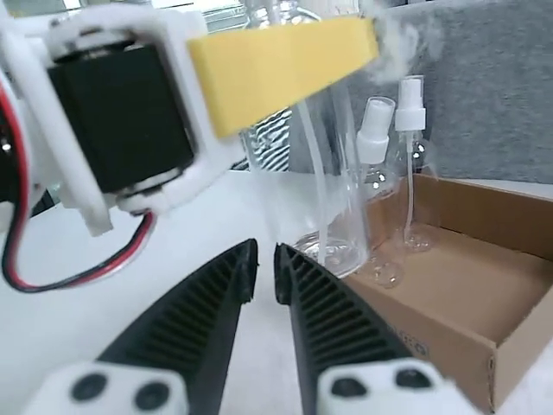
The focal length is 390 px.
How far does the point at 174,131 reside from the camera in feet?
0.328

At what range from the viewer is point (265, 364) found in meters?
0.284

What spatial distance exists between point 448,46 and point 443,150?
0.106m

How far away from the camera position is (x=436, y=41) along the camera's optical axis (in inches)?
14.67

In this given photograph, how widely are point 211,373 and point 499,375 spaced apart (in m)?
0.173

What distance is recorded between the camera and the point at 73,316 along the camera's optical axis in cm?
38.2

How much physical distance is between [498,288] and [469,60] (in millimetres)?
209

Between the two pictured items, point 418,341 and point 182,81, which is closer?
point 182,81

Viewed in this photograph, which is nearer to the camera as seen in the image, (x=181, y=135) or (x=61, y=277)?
(x=181, y=135)

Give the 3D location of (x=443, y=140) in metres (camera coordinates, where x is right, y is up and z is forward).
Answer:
(0.172, 0.072, 0.418)

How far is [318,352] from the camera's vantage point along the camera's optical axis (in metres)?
0.089

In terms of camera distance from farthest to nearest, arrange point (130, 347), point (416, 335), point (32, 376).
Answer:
point (32, 376) → point (416, 335) → point (130, 347)

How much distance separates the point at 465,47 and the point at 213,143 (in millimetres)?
344

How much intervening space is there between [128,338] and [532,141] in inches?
15.84

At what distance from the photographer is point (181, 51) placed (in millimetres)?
97

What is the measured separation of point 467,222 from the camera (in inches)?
14.02

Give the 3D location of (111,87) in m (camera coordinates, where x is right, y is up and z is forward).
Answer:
(-0.041, 0.029, 0.094)

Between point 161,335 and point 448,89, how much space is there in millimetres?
385

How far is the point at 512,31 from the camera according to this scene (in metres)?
0.332

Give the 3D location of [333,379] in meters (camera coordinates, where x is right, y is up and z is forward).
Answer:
(0.010, -0.033, 0.076)

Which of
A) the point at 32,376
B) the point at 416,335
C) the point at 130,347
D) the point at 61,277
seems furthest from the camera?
the point at 61,277

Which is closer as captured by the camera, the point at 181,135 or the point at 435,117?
the point at 181,135

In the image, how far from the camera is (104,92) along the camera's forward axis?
94mm
